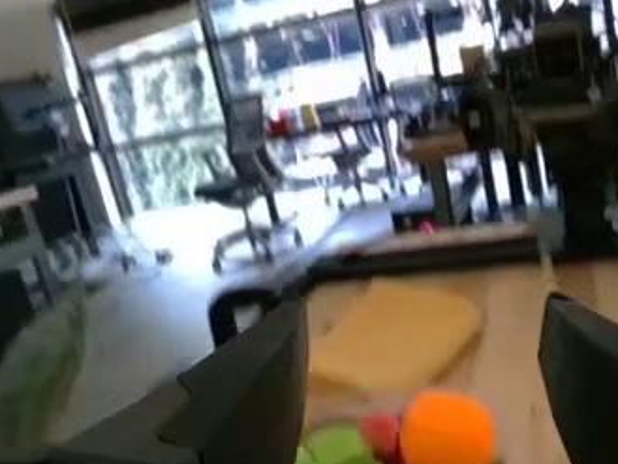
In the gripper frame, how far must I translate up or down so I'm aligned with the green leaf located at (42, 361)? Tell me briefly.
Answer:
Move the gripper 89 mm down.
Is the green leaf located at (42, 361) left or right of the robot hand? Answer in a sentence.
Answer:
To grasp the green leaf located at (42, 361), the jaws have to slide left.
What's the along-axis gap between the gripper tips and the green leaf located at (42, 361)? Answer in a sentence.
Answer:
The fingertips would come level with the green leaf located at (42, 361) after a forward move of 125 mm.
